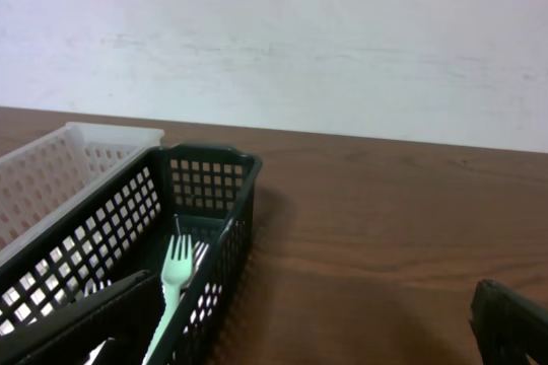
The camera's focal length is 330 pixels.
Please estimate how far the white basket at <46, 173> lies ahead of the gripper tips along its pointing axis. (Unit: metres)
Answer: approximately 0.24 metres
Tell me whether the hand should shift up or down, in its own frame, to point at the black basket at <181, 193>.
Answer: down
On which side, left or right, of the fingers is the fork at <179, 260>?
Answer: left
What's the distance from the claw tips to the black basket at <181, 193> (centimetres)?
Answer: approximately 32 centimetres
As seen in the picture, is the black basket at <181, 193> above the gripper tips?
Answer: yes
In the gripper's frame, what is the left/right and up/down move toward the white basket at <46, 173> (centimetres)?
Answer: 28 centimetres to the left and 6 centimetres down
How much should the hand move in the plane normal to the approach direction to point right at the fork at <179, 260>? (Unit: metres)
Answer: 0.13 metres to the left and 0.13 metres down
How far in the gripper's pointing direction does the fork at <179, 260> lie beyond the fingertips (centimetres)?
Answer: approximately 18 centimetres
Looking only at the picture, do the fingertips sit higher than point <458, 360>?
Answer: yes
